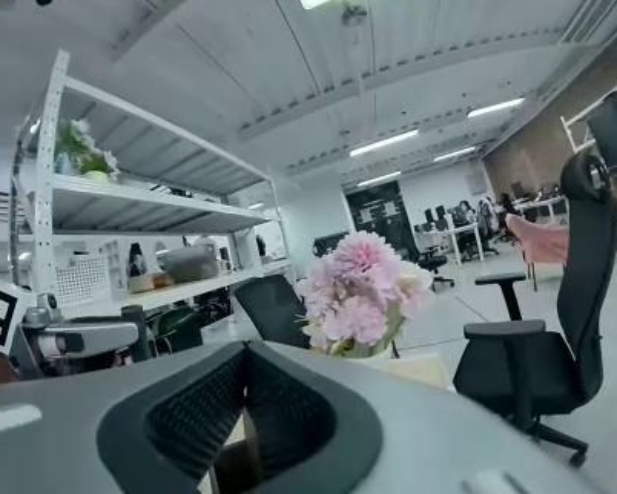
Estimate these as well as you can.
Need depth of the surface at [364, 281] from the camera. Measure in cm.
20.8

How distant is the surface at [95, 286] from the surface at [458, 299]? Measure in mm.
3573

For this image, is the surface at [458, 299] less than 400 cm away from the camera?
Yes.

